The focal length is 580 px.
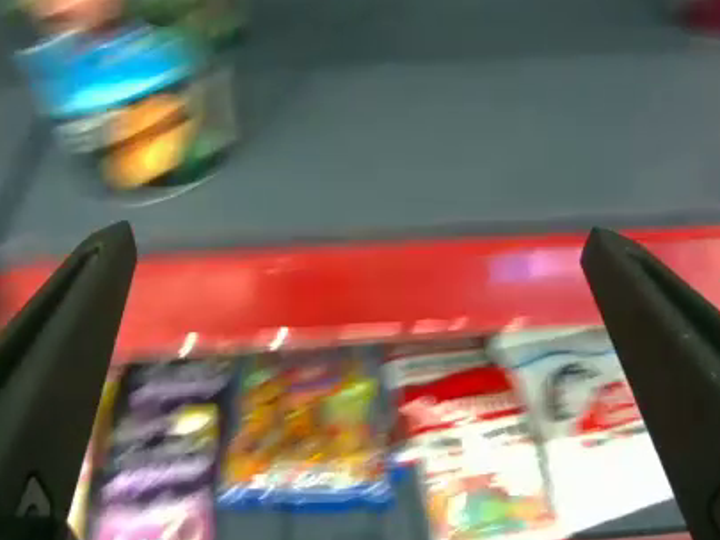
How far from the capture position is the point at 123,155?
0.228 m

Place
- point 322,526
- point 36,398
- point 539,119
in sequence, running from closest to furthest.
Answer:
point 36,398 → point 539,119 → point 322,526

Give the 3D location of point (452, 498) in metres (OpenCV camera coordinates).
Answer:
(0.086, 0.217, 0.561)

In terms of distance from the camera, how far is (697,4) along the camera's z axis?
1.200 ft

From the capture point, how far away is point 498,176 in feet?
0.848

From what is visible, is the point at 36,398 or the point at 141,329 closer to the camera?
the point at 36,398

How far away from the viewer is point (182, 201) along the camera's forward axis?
24.2 centimetres

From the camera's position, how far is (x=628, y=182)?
0.258 m

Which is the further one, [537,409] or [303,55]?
[537,409]

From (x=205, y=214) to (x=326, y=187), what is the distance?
0.052 meters

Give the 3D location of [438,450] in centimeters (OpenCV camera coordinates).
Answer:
(7.5, 17.6, 57.5)

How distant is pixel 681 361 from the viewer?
0.096 metres

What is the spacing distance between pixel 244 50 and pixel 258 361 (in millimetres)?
365

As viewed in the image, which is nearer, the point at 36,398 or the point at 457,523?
the point at 36,398

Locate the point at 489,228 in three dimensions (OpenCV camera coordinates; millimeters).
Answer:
(51, -16, 237)

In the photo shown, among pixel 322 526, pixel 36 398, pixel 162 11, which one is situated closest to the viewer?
pixel 36 398

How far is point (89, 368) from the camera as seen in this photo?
0.099 m

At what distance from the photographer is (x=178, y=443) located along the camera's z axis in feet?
1.897

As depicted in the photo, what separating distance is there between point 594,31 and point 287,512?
467mm

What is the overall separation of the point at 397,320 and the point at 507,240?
5.3 cm

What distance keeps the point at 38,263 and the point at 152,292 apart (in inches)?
1.73

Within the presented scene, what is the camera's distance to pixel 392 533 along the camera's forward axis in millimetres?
545

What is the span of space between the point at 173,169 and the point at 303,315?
0.265ft
